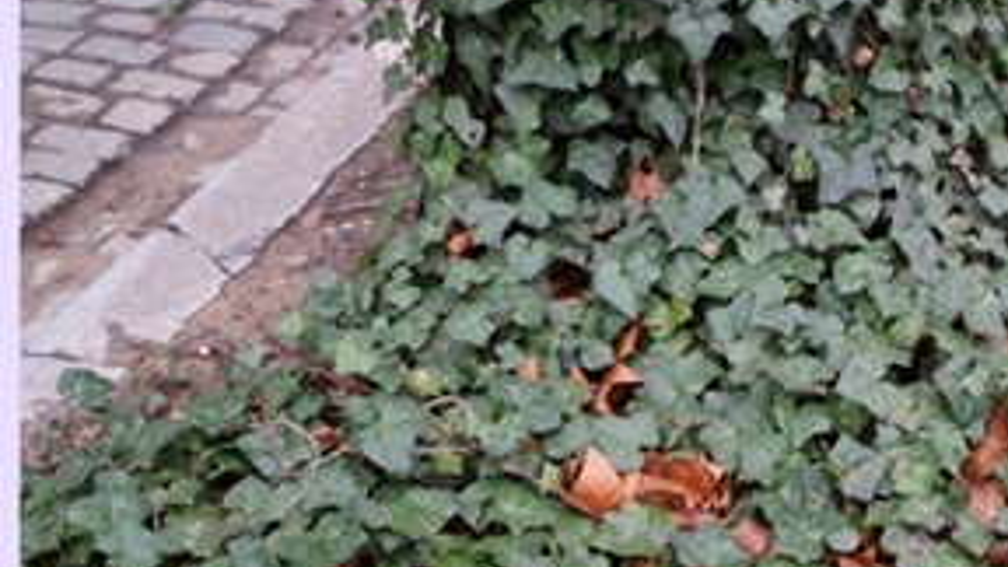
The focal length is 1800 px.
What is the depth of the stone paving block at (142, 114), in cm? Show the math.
Edges: (101, 121), (174, 111)
Real size ~ 18.4 cm
Size in the image = sqrt((174 - 101)**2 + (121 - 111)**2) = 74 px
Depth = focal length * real size / size in the image = 1800 * 18.4 / 74 = 447.6 cm
